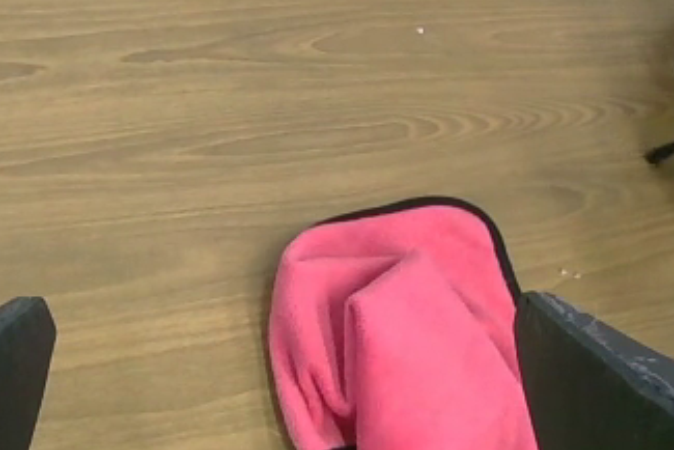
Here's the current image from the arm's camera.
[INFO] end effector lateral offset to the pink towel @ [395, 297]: right by 6.0cm
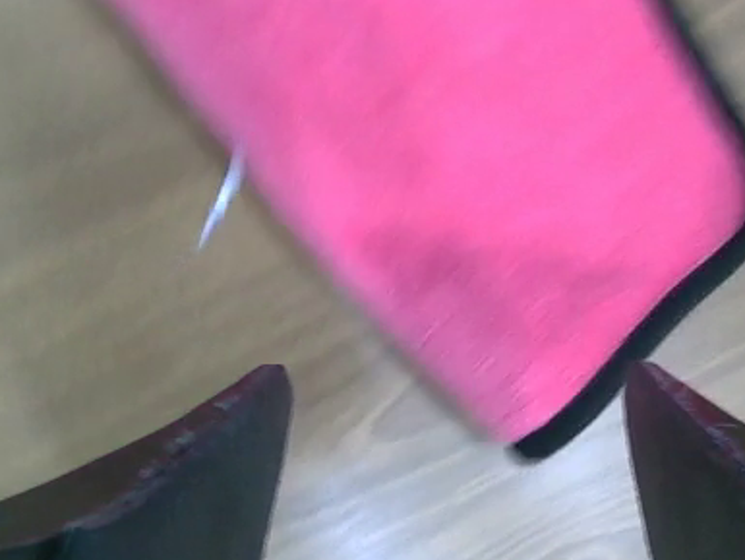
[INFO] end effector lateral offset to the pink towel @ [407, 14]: left by 1.4cm
